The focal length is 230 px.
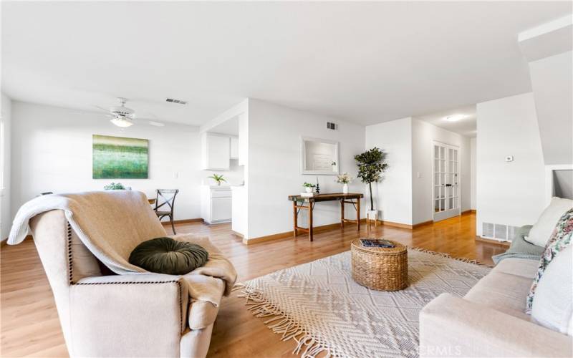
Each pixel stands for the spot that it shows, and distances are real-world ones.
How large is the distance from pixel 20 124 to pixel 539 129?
7742 millimetres

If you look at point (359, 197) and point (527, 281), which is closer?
point (527, 281)

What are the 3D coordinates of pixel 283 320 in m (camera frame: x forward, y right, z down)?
(1.70, -0.02, 1.03)

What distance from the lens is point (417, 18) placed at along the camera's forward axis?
189 cm

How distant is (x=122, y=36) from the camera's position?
6.88 feet

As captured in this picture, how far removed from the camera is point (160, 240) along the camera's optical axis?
167 cm

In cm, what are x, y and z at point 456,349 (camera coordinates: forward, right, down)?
(75, 54, 55)

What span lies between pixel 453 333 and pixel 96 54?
3.45 metres

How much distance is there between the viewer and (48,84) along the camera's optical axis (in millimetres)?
3166

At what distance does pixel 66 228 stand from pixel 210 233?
345 centimetres

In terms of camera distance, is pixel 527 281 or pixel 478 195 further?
pixel 478 195

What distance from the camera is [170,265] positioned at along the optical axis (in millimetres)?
1372

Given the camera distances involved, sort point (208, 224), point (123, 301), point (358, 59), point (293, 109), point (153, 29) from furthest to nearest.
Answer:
point (208, 224)
point (293, 109)
point (358, 59)
point (153, 29)
point (123, 301)

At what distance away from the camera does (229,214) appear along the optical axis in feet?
18.1

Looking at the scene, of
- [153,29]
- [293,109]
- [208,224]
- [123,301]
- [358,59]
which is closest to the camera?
[123,301]

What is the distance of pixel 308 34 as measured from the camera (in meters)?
2.07

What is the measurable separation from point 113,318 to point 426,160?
5.80 meters

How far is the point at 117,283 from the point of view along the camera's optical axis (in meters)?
1.07

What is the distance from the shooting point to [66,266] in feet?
3.51

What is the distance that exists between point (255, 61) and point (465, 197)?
714 centimetres

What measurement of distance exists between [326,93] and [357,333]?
306cm

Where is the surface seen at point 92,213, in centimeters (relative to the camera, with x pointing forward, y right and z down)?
(130, -108, 19)

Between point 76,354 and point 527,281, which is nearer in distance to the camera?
point 76,354
